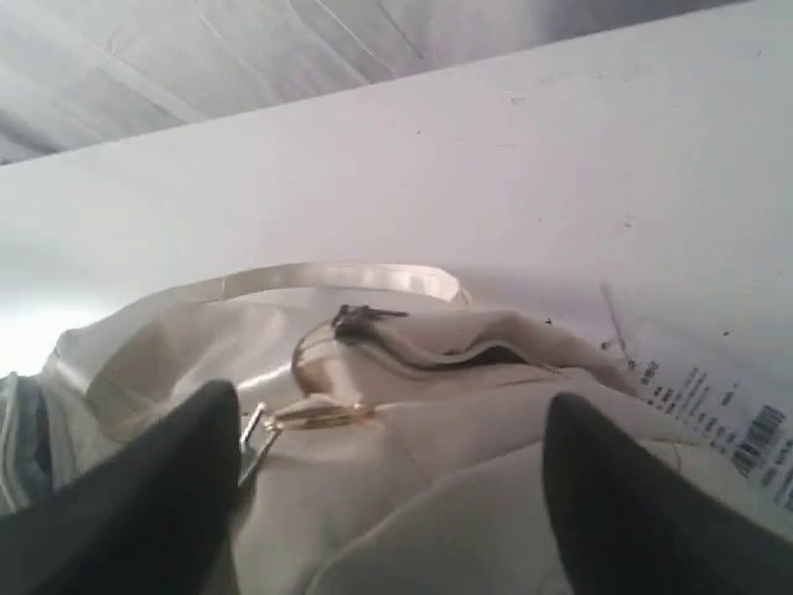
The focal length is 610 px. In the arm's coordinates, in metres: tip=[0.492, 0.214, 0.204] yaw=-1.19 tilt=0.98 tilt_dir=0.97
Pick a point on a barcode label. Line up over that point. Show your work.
Barcode label: pixel (752, 449)
Going straight down, the gripper lands at: (676, 491)
Error right in the picture ≈ 0.032 m
Error up in the picture ≈ 0.015 m
Picture right, in the arm's axes = (cos(yaw), sin(yaw)) = (cos(-1.19), sin(-1.19)) = (0.372, -0.928)
Picture up, in the arm's axes = (-sin(yaw), cos(yaw)) = (0.928, 0.372)
Move = error right × picture right + error up × picture up = 0.032 × (0.372, -0.928) + 0.015 × (0.928, 0.372) = (0.026, -0.024) m
Target = tip + move = (0.492, 0.214) + (0.026, -0.024) = (0.518, 0.190) m
Length of the move = √(0.026² + (-0.024)²) = 0.035 m
Lined up before the move (within 0.02 m)? 0.035 ≥ 0.02, so no
